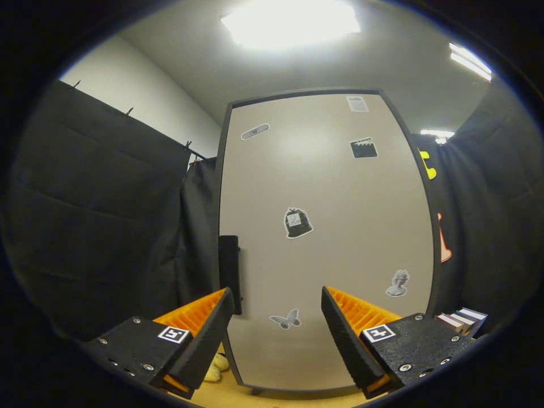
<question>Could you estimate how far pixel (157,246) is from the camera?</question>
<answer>82.4cm</answer>
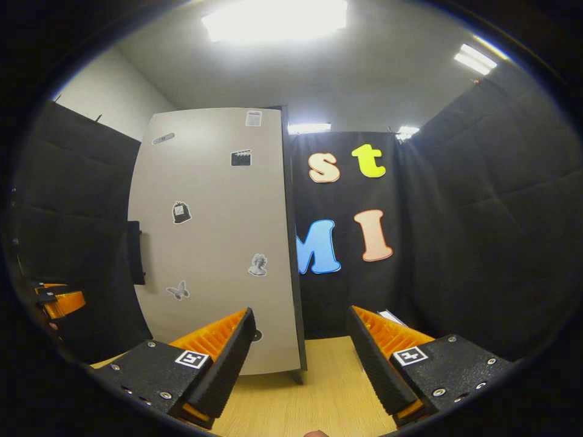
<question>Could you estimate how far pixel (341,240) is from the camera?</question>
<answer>93.8cm</answer>
